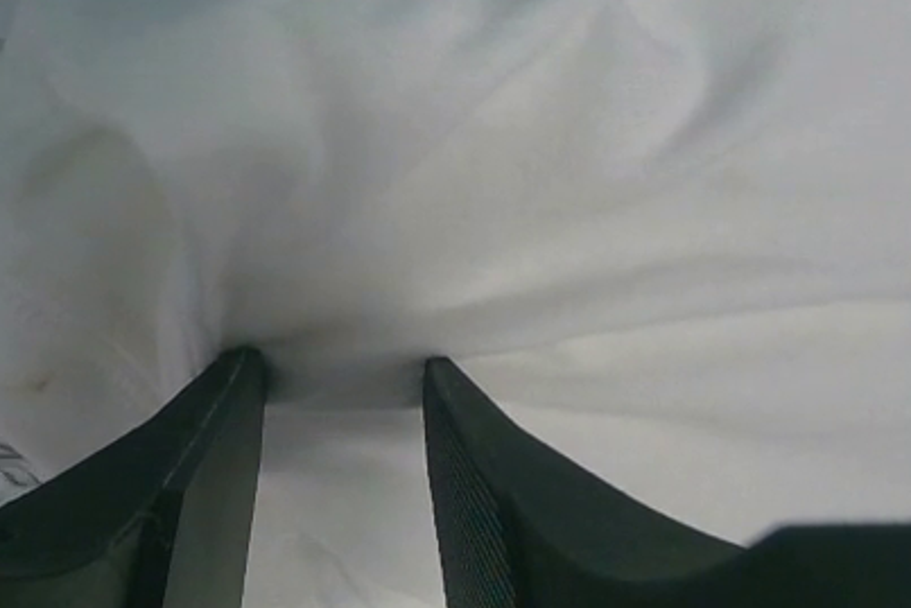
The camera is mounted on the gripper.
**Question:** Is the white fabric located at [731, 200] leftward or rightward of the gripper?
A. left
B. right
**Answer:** B. right

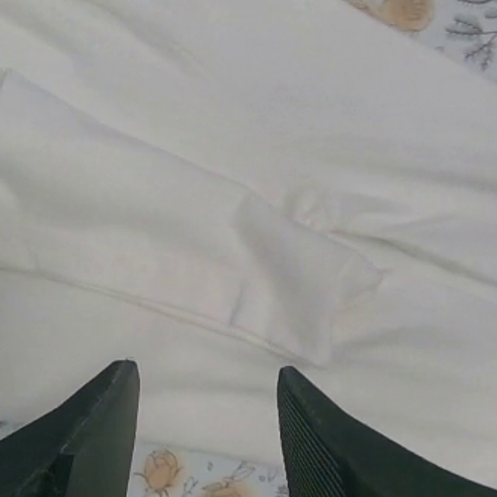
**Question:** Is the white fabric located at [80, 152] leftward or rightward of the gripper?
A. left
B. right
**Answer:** A. left

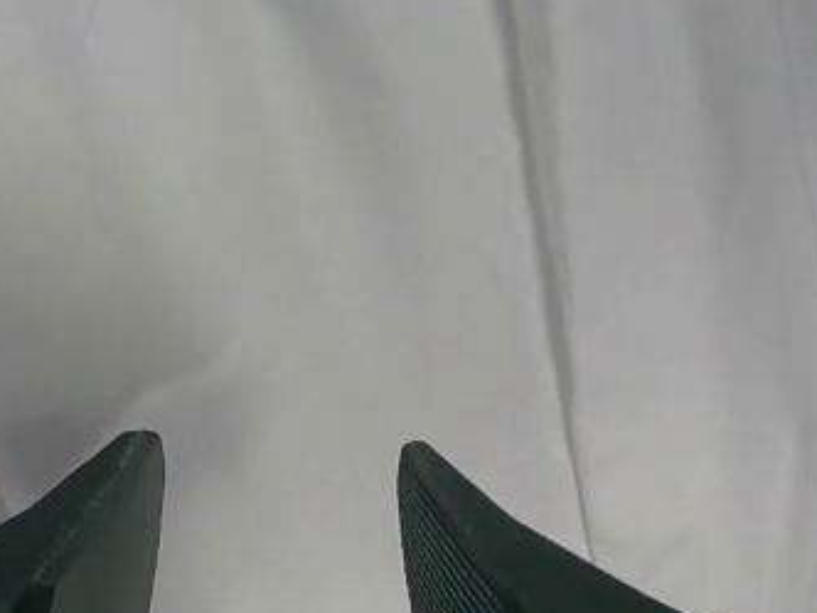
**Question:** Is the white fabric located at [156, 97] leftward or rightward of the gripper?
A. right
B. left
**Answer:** B. left

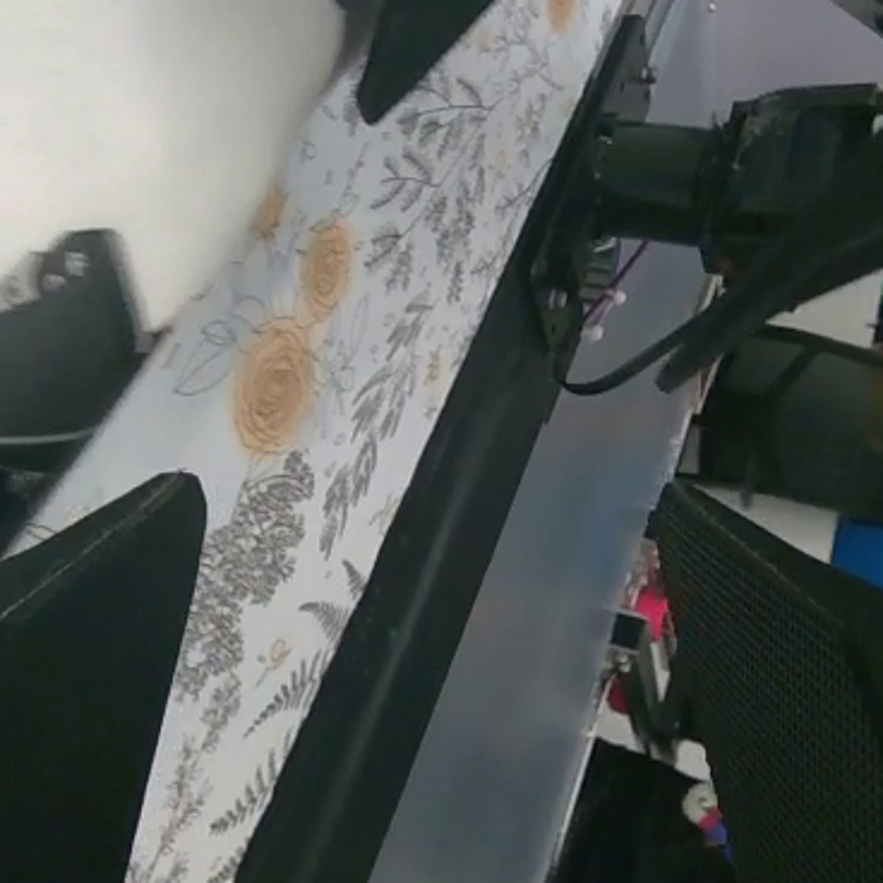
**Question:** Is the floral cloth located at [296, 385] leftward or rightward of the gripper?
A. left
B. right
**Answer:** A. left

